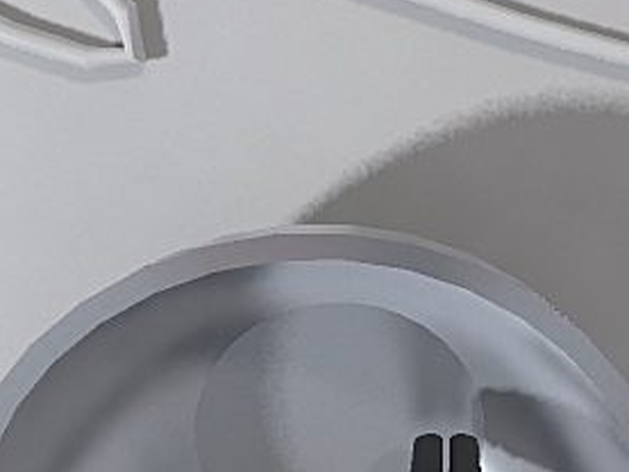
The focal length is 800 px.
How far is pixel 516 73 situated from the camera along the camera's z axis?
0.355 ft

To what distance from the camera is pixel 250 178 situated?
118 mm

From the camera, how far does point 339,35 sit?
0.109m

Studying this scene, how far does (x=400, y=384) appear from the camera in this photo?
12.2 centimetres

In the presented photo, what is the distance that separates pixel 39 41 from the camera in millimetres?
111

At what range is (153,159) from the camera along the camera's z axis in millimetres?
119

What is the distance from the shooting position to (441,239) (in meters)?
0.118

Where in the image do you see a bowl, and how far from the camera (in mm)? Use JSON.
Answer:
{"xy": [289, 468], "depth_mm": 129}
